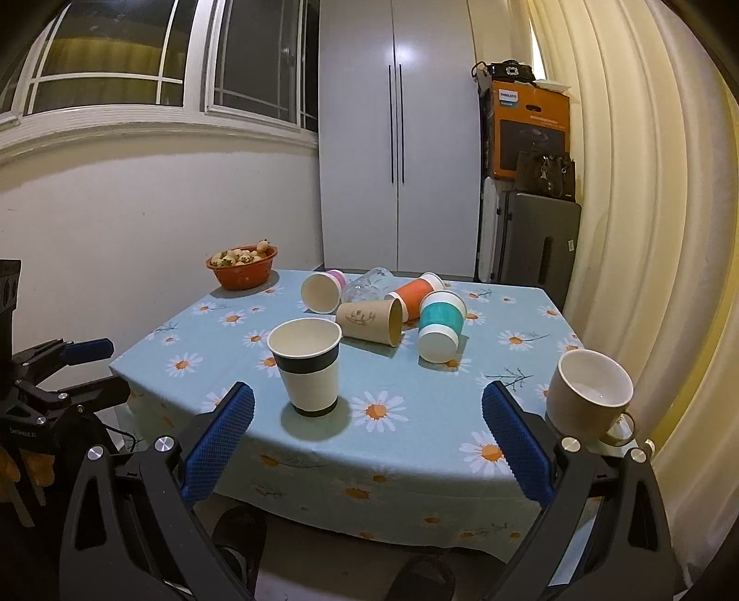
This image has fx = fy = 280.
Someone named the side of the paper cup @ [311, 383] that the teal-banded cup @ [442, 309] is on and got it wrong. Which side did they name, right or left?
Answer: left
Splitting the image with a vertical line between the paper cup @ [311, 383] and the teal-banded cup @ [442, 309], is the teal-banded cup @ [442, 309] in the right or left part?
Answer: right
To crop the orange cup @ [414, 291] out of the photo while keeping the paper cup @ [311, 383], which edge should you trim from: top or bottom?
Answer: top
